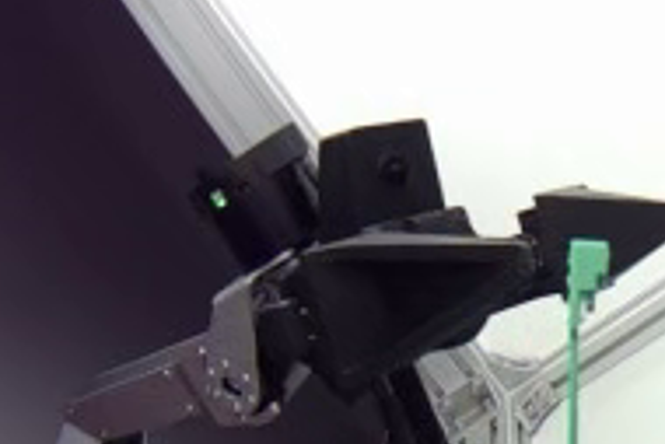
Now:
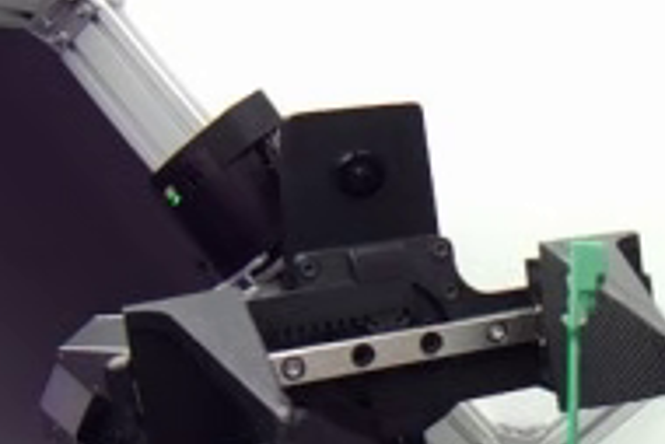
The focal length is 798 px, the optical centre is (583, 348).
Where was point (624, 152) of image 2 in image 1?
[648, 92]
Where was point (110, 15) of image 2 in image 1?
out of view
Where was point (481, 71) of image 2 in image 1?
out of view
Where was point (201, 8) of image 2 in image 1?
out of view
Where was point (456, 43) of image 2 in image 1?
out of view
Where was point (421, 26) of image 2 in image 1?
out of view
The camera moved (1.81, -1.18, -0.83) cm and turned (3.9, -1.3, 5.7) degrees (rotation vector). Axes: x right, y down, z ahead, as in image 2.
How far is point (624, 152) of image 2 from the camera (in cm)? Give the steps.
Match in image 1: (648, 92)
Lens distortion: too large to triangulate
Depth ≈ 81.4 cm
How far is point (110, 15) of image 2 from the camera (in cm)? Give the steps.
Match in image 1: out of view, so can't triangulate
Depth ≈ 67.3 cm
